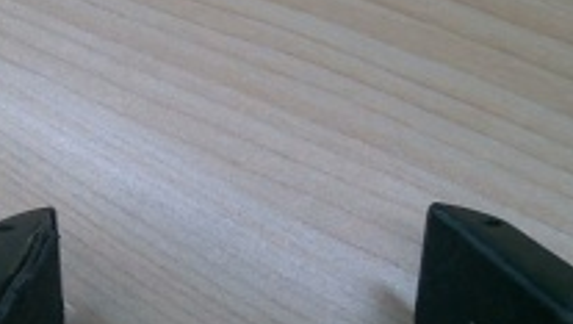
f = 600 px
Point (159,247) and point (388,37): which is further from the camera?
Point (388,37).
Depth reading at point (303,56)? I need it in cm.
14.7 centimeters.
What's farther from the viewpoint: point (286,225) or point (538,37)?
Point (538,37).
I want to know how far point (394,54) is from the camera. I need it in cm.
15.1 centimeters.
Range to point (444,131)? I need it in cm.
14.0 centimeters.
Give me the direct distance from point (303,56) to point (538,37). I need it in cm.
5.9 centimeters.
